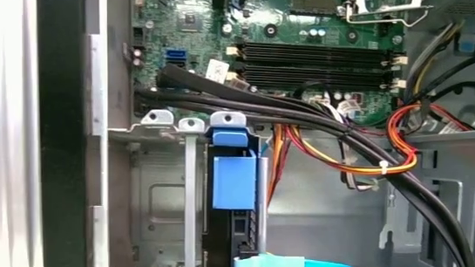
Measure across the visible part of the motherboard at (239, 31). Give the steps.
True size: about 23.2 cm
Edge pixels: (132, 17), (394, 53)
Apparent size = sqrt((394 - 132)^2 + (53 - 17)^2) = 264 px
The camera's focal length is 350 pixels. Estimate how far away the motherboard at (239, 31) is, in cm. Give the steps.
Distance from the camera = focal length * true size / apparent size = 350 * 23.2 / 264 = 30.8 cm
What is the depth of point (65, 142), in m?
0.15
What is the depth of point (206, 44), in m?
0.30
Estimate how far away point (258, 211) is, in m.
0.19
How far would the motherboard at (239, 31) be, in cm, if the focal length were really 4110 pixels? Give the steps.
Distance from the camera = focal length * true size / apparent size = 4110 * 23.2 / 264 = 361.2 cm
